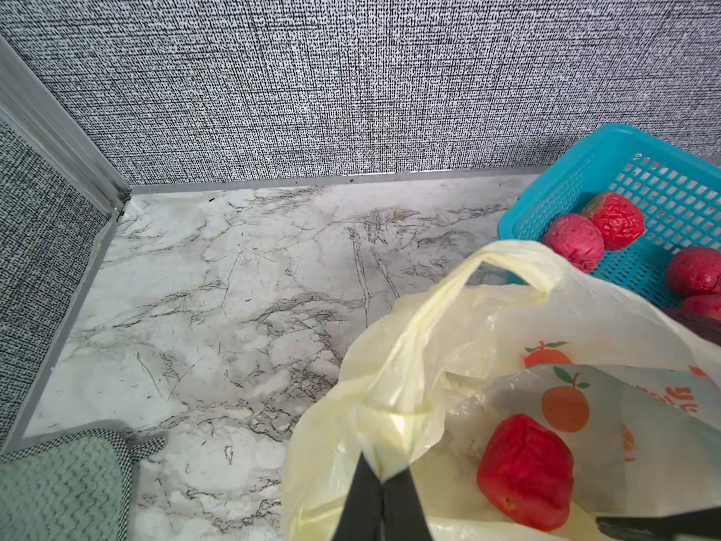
Which one is closer up, point (x=75, y=87) or point (x=516, y=149)?
A) point (x=75, y=87)
B) point (x=516, y=149)
=> A) point (x=75, y=87)
Which is nearer to us in this shot, point (x=551, y=126) or point (x=263, y=26)?
A) point (x=551, y=126)
B) point (x=263, y=26)
=> B) point (x=263, y=26)
distance camera point (x=711, y=79)
A) 407 mm
B) 729 mm
C) 1305 mm
D) 2336 mm
=> A) 407 mm
Guess how far point (x=105, y=47) is from the lens.
A) 363 mm
B) 688 mm
=> A) 363 mm
Point (x=598, y=43) is how far from the camera?
A) 1067 mm
B) 371 mm
C) 1810 mm
D) 629 mm
=> B) 371 mm
